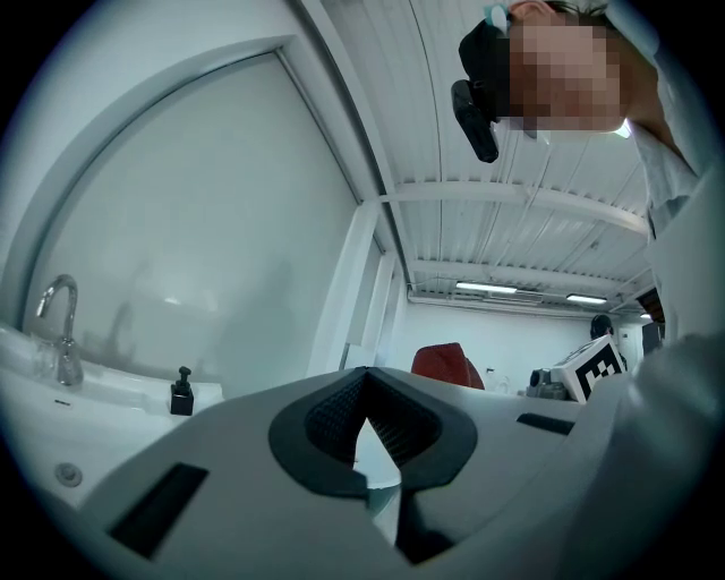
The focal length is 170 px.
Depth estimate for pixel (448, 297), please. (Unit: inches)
Depth: 173.3 in.
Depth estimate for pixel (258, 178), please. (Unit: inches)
Depth: 28.9 in.
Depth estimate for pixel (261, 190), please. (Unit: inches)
Depth: 30.1 in.
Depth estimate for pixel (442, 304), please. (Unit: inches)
Depth: 175.8 in.
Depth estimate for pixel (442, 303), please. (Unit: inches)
Depth: 174.9 in.
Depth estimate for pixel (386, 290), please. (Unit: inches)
Depth: 101.8 in.
